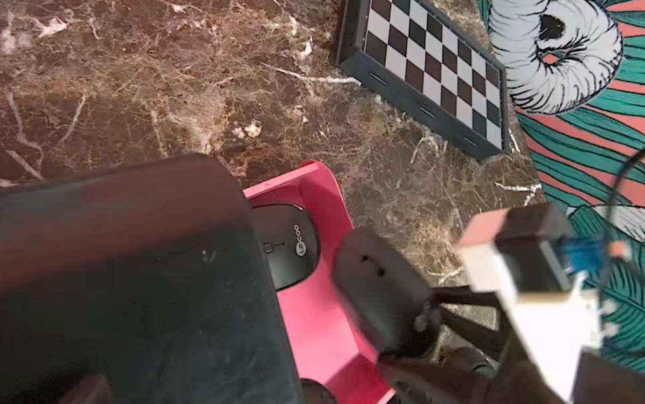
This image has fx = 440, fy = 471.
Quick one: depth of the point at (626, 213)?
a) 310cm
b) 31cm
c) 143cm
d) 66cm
d) 66cm
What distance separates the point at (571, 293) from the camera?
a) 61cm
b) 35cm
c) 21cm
c) 21cm
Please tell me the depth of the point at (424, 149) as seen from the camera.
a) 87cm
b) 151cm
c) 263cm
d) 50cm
d) 50cm
